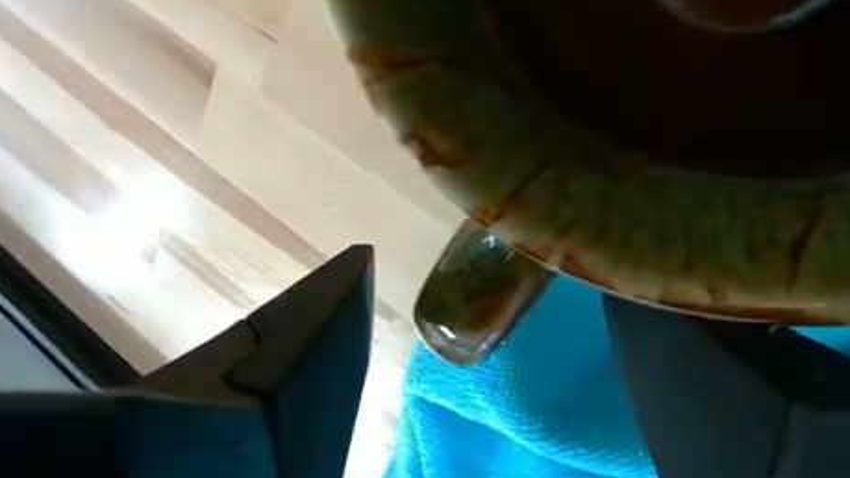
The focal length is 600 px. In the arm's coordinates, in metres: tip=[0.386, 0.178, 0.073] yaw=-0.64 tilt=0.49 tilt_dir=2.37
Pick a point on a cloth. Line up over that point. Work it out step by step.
Cloth: at (517, 425)
Spot straight below the gripper: (500, 276)
Offset right in the image ≈ -0.009 m (measured in the arm's xy plane; from this camera angle, the point appears right of the landing spot)
Offset up in the image ≈ -0.063 m
Image right, in the arm's axes = (cos(yaw), sin(yaw)) = (cos(-0.64), sin(-0.64)) = (0.802, -0.597)
Image up, in the arm's axes = (-sin(yaw), cos(yaw)) = (0.597, 0.802)
Move = offset right × image right + offset up × image up = -0.009 × (0.802, -0.597) + (-0.063) × (0.597, 0.802) = (-0.045, -0.045) m
Target = tip + move = (0.386, 0.178) + (-0.045, -0.045) = (0.341, 0.133) m
Length of the move = √((-0.045)² + (-0.045)²) = 0.064 m
Lined up before moving (within 0.02 m)? 0.064 ≥ 0.02, so no
